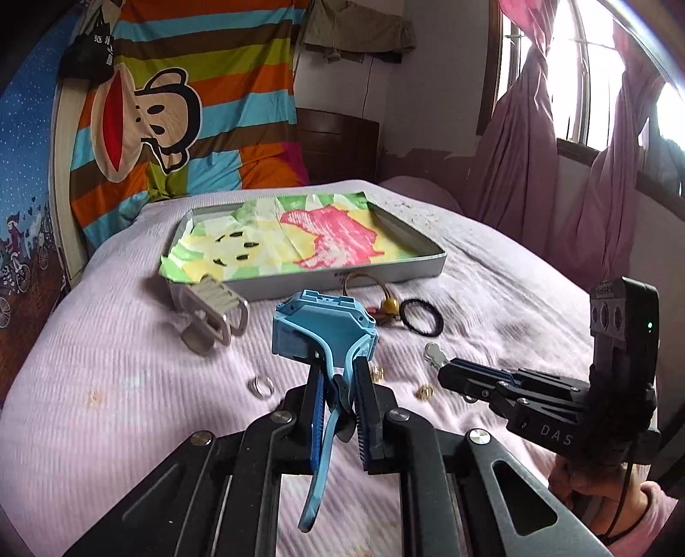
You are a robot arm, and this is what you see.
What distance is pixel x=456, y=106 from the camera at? About 104.1 cm from the camera.
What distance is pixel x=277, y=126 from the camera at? About 124.7 cm from the camera.
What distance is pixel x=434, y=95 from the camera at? About 115.9 cm from the camera.
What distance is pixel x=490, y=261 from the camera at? About 38.9 cm from the camera.
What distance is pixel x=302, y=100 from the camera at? About 135.1 cm from the camera.
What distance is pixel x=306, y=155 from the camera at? About 152.5 cm from the camera.
